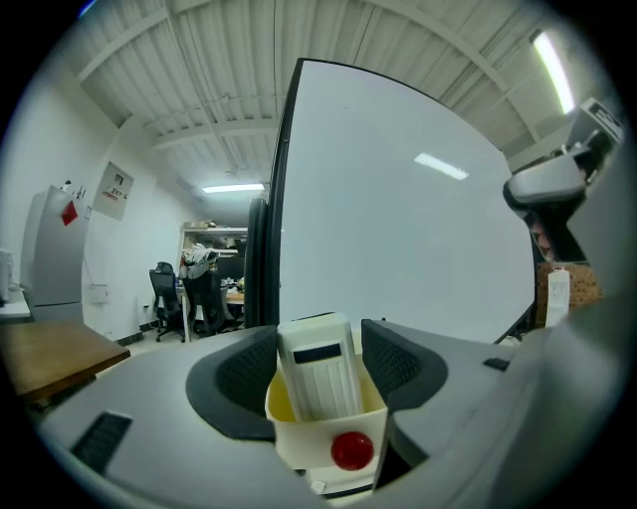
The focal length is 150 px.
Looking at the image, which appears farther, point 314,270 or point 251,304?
point 314,270

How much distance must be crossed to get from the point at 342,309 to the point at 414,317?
0.089 m

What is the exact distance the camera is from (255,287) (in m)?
0.152

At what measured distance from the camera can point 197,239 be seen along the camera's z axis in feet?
8.494

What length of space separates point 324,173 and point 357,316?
7.89 inches

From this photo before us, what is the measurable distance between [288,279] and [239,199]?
347.6cm

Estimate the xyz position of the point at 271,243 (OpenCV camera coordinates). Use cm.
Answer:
(-5.7, -1.1, 16.9)

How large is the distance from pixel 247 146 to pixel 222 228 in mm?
1608

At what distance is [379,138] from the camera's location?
229 millimetres

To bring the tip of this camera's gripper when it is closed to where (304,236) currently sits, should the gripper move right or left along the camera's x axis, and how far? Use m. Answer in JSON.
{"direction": "left", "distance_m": 0.028}

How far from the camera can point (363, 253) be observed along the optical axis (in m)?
0.194

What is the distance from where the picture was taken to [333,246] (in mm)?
187

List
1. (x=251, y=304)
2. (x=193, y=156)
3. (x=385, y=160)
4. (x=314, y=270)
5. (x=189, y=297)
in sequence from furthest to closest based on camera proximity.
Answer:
(x=193, y=156) → (x=189, y=297) → (x=385, y=160) → (x=314, y=270) → (x=251, y=304)

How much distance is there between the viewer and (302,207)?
0.187m

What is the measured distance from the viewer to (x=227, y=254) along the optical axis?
251.1 cm

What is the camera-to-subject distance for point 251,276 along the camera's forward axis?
0.151 metres

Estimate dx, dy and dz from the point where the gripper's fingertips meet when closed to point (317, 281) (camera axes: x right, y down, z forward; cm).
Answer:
(-1.2, -1.8, 6.8)

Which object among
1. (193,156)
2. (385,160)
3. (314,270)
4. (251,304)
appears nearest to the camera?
(251,304)

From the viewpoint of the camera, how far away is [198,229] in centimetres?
245.2

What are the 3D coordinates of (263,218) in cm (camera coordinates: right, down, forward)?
(-6.6, -4.0, 16.5)

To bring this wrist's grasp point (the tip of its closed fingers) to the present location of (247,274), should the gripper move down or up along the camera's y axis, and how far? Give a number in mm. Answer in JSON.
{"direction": "up", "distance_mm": 29}

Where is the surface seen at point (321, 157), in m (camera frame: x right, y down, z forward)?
(0.002, -0.142, 0.202)

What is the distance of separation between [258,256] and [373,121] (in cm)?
32.9

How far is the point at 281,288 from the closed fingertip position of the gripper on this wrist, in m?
0.078

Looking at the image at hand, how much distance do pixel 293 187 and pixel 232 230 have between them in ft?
10.006

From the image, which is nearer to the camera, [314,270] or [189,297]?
[314,270]

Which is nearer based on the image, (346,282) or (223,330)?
(346,282)
